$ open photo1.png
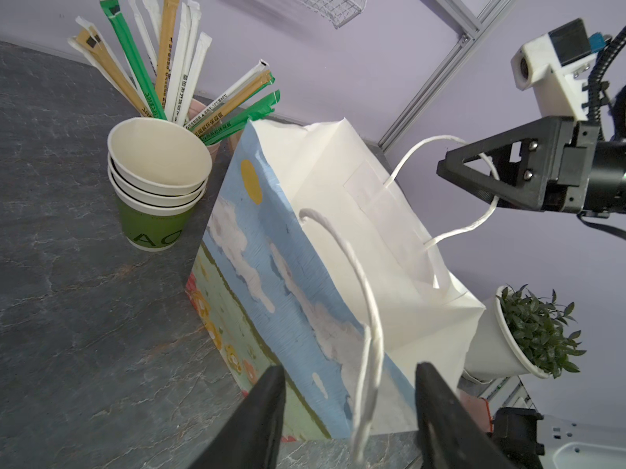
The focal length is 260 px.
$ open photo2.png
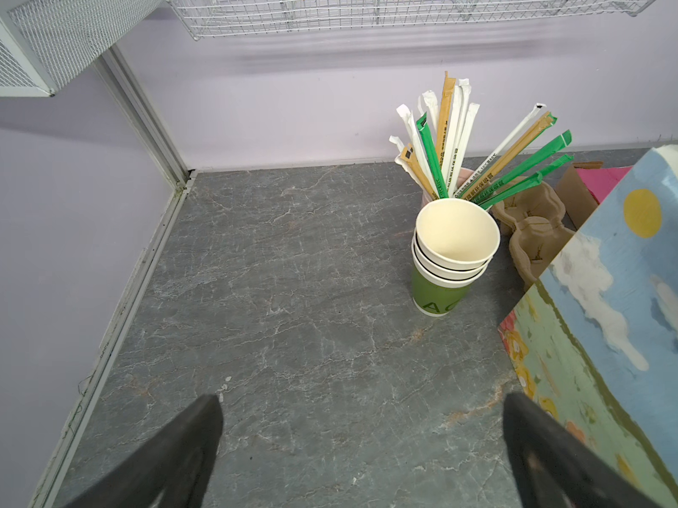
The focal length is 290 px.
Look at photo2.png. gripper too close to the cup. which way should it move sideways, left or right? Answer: left
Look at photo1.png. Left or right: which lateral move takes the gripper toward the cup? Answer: left
